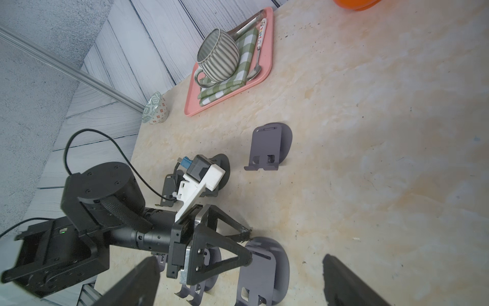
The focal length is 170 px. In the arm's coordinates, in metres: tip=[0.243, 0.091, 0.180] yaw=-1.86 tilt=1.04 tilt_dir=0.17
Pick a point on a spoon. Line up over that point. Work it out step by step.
Spoon: at (255, 71)
Going straight down, the gripper lands at: (321, 252)
Gap right in the picture ≈ -0.077 m
Gap up in the picture ≈ 0.338 m
Picture right, in the arm's axes = (cos(yaw), sin(yaw)) = (cos(-1.86), sin(-1.86)) = (-0.285, -0.958)
Picture up, in the arm's axes = (-sin(yaw), cos(yaw)) = (0.958, -0.285)
Move = gap right × picture right + gap up × picture up = -0.077 × (-0.285, -0.958) + 0.338 × (0.958, -0.285) = (0.346, -0.023) m
New position = tip + move = (0.243, 0.091) + (0.346, -0.023) = (0.589, 0.068) m
Distance to move = √(0.346² + (-0.023)²) = 0.347 m
Already lined up (within 0.02 m)? 0.347 ≥ 0.02, so no
